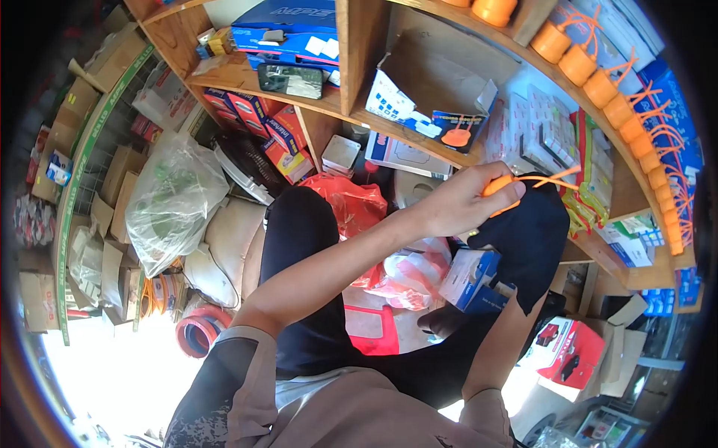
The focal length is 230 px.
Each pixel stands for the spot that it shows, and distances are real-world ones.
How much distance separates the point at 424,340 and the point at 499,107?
39.64 inches

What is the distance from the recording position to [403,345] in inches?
38.36

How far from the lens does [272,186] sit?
0.811 metres

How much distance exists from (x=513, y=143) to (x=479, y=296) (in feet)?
1.441

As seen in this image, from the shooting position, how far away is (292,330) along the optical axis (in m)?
0.347

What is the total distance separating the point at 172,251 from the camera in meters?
0.638

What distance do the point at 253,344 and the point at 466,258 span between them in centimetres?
68.2

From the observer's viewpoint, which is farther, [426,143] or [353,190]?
[353,190]

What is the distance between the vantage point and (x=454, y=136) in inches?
14.91

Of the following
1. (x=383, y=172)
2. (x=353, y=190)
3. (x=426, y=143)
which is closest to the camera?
(x=426, y=143)

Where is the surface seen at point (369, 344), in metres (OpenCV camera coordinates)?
(0.025, 0.339, 0.591)

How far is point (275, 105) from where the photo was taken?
66.5cm

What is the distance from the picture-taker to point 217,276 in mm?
834

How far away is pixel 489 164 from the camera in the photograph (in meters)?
0.225

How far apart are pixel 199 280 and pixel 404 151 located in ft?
3.392

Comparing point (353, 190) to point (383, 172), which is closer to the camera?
point (353, 190)

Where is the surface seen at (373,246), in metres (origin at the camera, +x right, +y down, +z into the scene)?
(0.015, 0.024, 0.253)

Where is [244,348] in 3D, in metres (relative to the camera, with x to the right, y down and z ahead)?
(-0.125, 0.133, 0.199)

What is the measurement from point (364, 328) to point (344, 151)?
0.790m

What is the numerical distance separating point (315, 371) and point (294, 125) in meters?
0.688

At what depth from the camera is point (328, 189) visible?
0.708 meters

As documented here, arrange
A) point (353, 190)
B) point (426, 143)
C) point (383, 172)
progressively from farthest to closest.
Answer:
1. point (383, 172)
2. point (353, 190)
3. point (426, 143)
